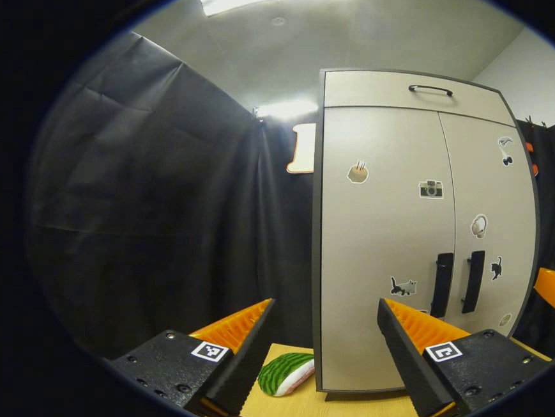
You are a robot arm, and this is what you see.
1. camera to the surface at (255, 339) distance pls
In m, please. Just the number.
0.090
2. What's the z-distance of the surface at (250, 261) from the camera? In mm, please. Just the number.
958
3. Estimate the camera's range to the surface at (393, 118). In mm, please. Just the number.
320
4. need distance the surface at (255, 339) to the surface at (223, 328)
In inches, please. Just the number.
0.8
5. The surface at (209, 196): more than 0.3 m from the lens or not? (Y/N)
Y
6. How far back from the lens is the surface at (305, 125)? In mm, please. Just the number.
981
